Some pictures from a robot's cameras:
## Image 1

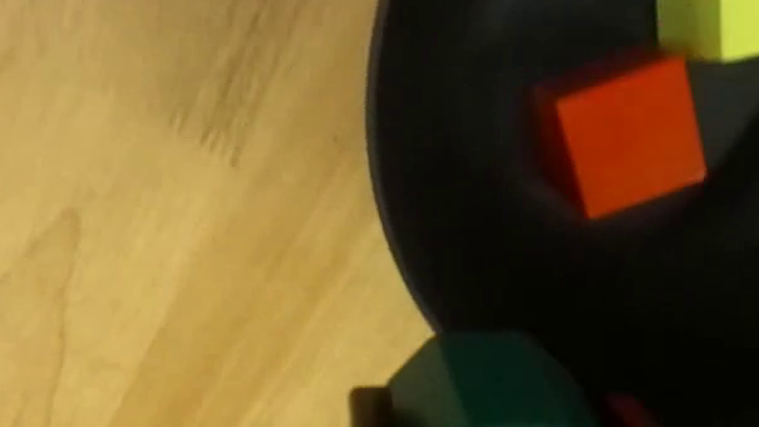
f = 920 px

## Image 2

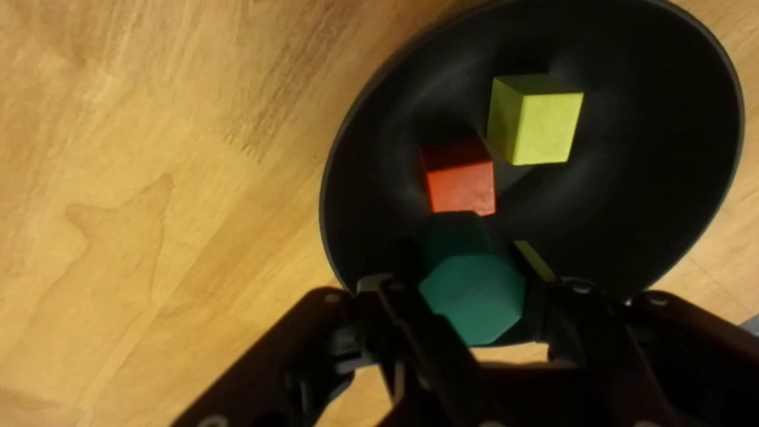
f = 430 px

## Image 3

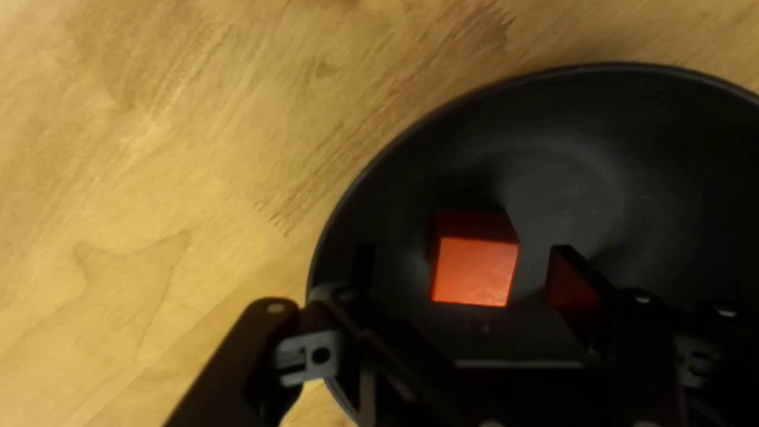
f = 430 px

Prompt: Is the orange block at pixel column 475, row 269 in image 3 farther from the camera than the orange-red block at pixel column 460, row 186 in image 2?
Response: no

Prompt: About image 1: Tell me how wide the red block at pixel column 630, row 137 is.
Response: 3.9 cm

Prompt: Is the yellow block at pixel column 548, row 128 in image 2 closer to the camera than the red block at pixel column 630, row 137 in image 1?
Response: yes

